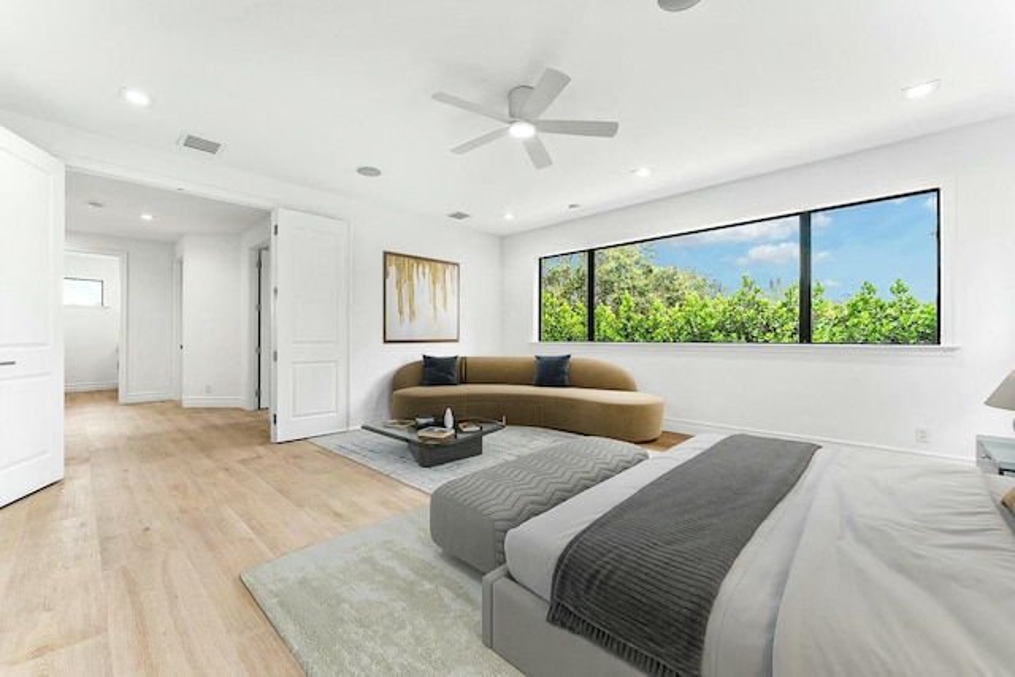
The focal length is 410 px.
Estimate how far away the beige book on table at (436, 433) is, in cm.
343.2
